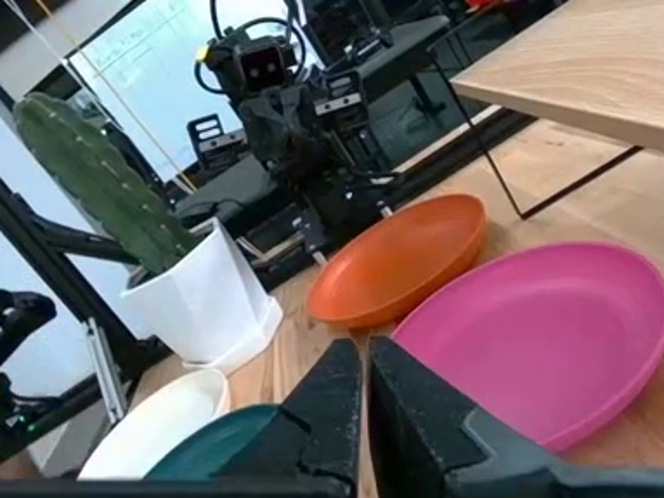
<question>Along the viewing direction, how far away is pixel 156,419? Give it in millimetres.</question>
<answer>Around 598 millimetres.</answer>
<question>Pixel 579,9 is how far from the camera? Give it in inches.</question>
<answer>Around 16.5 inches.</answer>
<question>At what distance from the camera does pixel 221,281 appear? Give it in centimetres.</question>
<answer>Around 59.2 centimetres.</answer>
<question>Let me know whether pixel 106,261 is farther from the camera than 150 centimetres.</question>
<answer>Nope.</answer>
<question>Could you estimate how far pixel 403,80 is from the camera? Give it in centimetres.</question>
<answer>Around 105.4 centimetres.</answer>
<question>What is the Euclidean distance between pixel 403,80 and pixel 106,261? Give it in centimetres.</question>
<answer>Around 62.2 centimetres.</answer>
